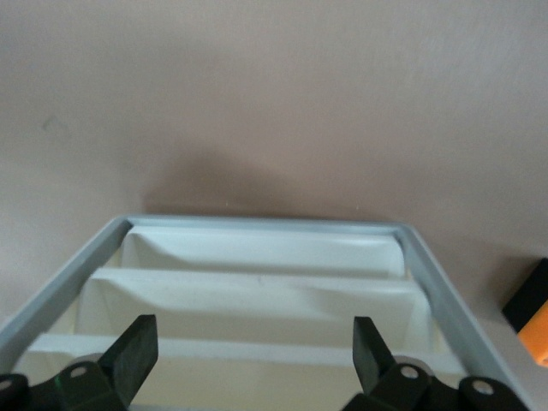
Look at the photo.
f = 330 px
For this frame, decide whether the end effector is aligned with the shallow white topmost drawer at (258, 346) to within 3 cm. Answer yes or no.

Yes

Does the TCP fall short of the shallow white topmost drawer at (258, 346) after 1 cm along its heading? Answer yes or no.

Yes

